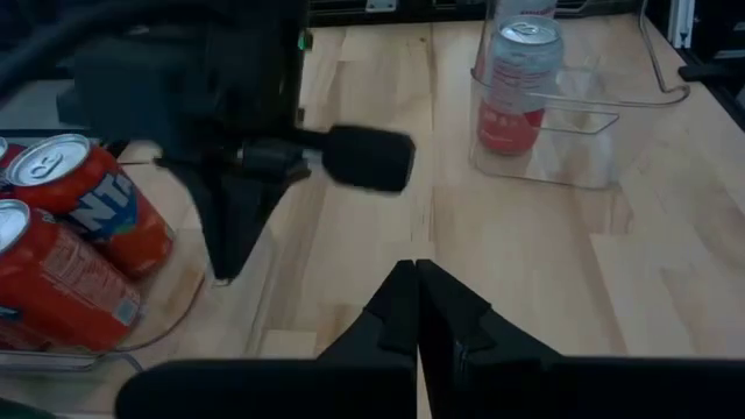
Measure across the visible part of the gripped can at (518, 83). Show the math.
True size ≈ 6.4 cm
Endpoints: (484, 75), (551, 92)
Size in pixels = √((551 − 484)² + (92 − 75)²) = 69 px
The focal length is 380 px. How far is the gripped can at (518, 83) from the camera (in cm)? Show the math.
Distance from the camera = focal length × true size / size in pixels = 380 × 6.4 / 69 = 35.2 cm
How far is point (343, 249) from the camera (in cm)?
35.2
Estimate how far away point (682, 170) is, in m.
0.380
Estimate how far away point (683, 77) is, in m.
0.473
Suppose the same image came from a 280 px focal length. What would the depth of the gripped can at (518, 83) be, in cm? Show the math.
Distance from the camera = focal length × true size / size in pixels = 280 × 6.4 / 69 = 26.0 cm
